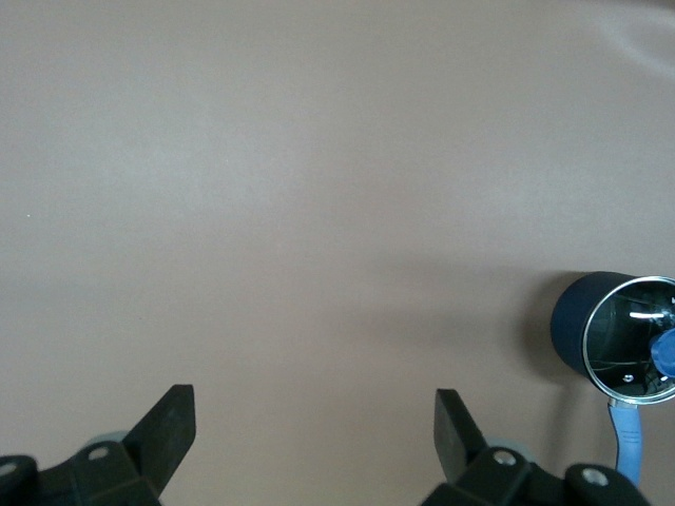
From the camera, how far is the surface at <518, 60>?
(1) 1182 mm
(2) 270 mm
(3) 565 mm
3
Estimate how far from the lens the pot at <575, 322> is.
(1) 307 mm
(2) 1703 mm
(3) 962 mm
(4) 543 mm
4
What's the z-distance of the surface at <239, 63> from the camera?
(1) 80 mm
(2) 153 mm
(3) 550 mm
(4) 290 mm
3
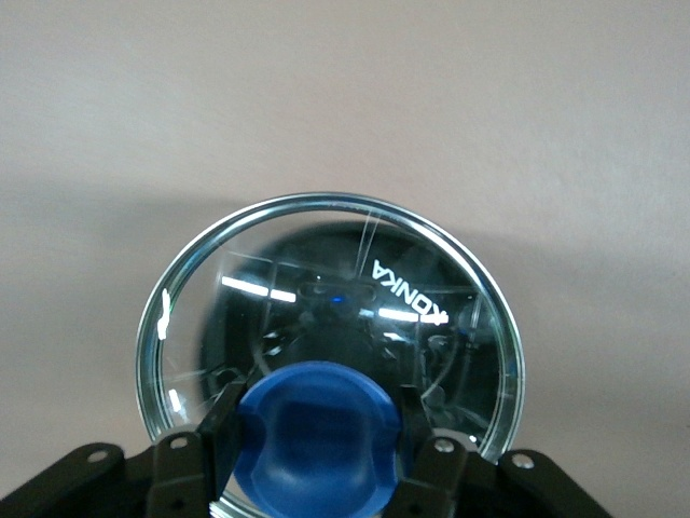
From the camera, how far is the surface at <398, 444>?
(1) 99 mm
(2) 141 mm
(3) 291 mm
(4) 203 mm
2
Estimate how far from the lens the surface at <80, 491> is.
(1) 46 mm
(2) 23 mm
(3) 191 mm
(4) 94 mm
4
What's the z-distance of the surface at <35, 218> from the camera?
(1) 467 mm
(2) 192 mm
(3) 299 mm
3
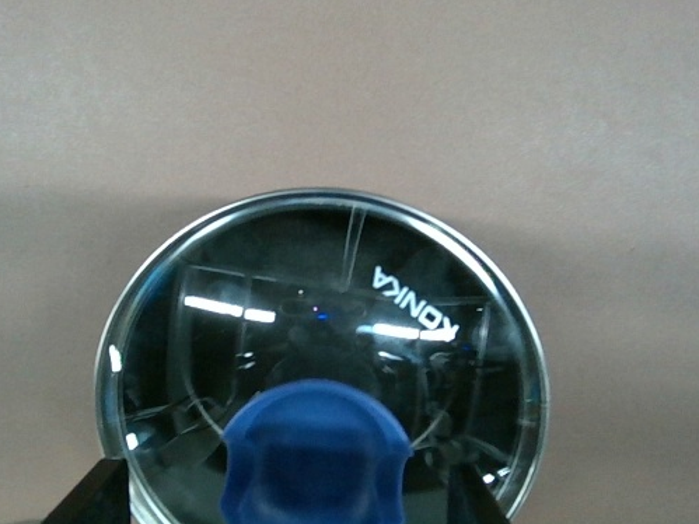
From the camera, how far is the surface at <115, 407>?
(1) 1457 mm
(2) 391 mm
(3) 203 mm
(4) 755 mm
3
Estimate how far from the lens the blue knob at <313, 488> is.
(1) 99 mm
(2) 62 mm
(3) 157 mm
3
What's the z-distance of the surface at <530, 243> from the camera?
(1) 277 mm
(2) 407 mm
1
